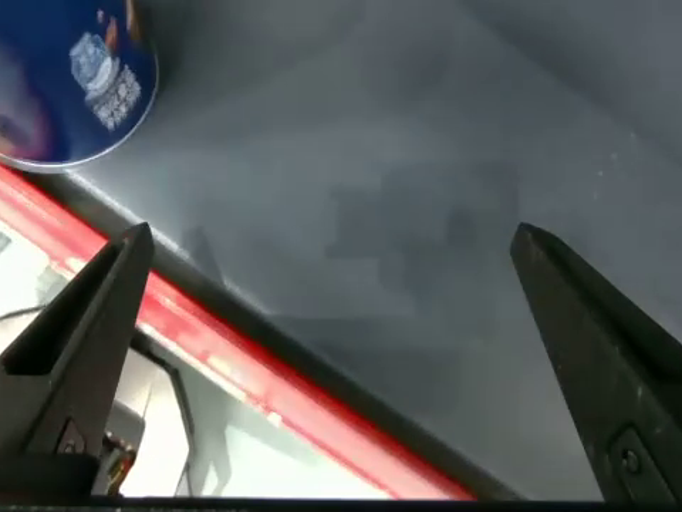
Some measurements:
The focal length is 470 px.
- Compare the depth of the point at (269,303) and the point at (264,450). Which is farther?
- The point at (264,450)
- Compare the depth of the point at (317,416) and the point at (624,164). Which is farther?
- The point at (624,164)
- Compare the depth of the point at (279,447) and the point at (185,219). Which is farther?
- The point at (279,447)
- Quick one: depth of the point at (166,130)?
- 15.8 cm
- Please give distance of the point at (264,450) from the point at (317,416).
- 98.3 cm
